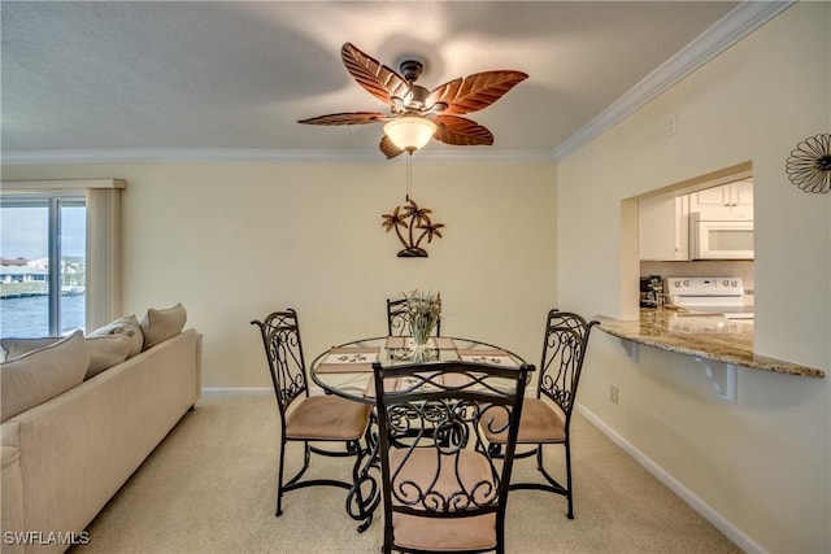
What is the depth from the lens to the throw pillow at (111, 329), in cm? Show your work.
Opposite edges: (90, 337), (135, 315)
Real size across the view ≈ 33.5 cm
Size in pixels = √((135 - 90)² + (337 - 315)²) = 50 px
Focal length ≈ 350 px
Depth = focal length · real size / size in pixels = 350 · 33.5 / 50 = 234.5 cm
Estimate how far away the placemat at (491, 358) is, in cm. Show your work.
Opposite edges: (456, 353), (517, 360)
Real size across the view ≈ 38.3 cm
Size in pixels = √((517 - 456)² + (360 - 353)²) = 61 px
Depth = focal length · real size / size in pixels = 350 · 38.3 / 61 = 219.8 cm
